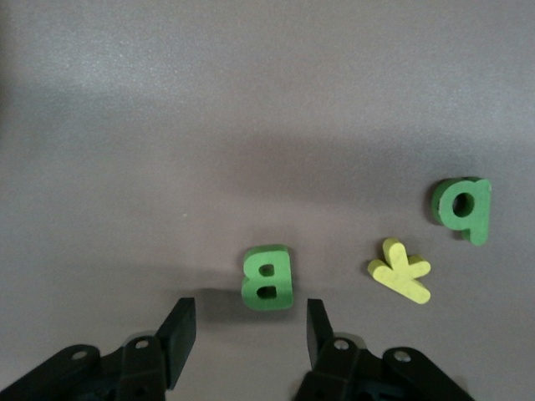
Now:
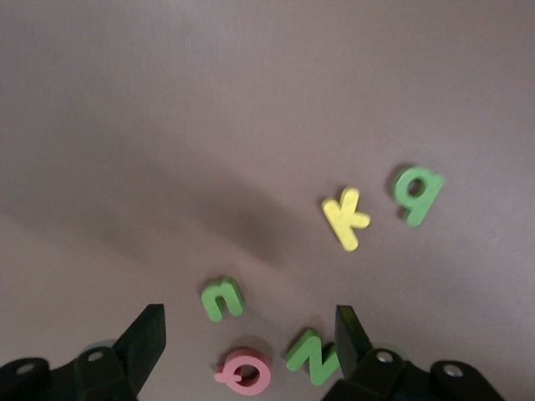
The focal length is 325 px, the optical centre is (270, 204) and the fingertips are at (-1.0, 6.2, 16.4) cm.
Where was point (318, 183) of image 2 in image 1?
[353, 252]
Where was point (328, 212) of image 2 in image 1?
[380, 278]
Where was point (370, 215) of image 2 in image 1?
[428, 260]
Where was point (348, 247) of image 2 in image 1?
[421, 302]
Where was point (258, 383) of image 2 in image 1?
out of view
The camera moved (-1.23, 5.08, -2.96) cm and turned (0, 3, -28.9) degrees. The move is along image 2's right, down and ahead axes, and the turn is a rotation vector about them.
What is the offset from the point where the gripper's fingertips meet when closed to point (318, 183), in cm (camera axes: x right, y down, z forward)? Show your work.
In image 1: (353, 252)
Lens distortion: small
Corrected for the turn = (353, 252) rotated by (0, -3, 28.9) degrees = (303, 281)
Parallax in y = 281 - 183 = 98 px
Pixels from centre = 281 - 204 = 77 px
Depth = (focal length * move down - pixels from centre * move ahead) / parallax = (325 * 5.08 - 77 * (-2.96)) / 98 = (1651 - (-227.92)) / 98 = 1878.92 / 98 = 19.2 cm
Right of the camera = (x - centre x) * depth / focal length = (318 - 270) * 19.2 / 325 = 2.8 cm
Down from the camera = (y - centre y) * depth / focal length = (183 - 204) * 19.2 / 325 = -1.2 cm
Offset = (right, down, depth) - fingertips = (2.8, -1.2, 19.2) - (-1.0, 6.2, 16.4) = (3.8, -7.4, 2.8) cm
Between the fingers? no
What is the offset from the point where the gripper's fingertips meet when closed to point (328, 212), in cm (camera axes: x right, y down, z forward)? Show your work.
In image 1: (380, 278)
Lens distortion: small
Corrected for the turn = (380, 278) rotated by (0, -3, 28.9) degrees = (314, 316)
Parallax in y = 316 - 212 = 104 px
Pixels from centre = 316 - 204 = 112 px
Depth = (focal length * move down - pixels from centre * move ahead) / parallax = (325 * 5.08 - 112 * (-2.96)) / 104 = (1651 - (-331.52)) / 104 = 1982.52 / 104 = 19.1 cm
Right of the camera = (x - centre x) * depth / focal length = (328 - 270) * 19.1 / 325 = 3.4 cm
Down from the camera = (y - centre y) * depth / focal length = (212 - 204) * 19.1 / 325 = 0.5 cm
Offset = (right, down, depth) - fingertips = (3.4, 0.5, 19.1) - (-1.0, 6.2, 16.4) = (4.4, -5.7, 2.7) cm
Between the fingers? no
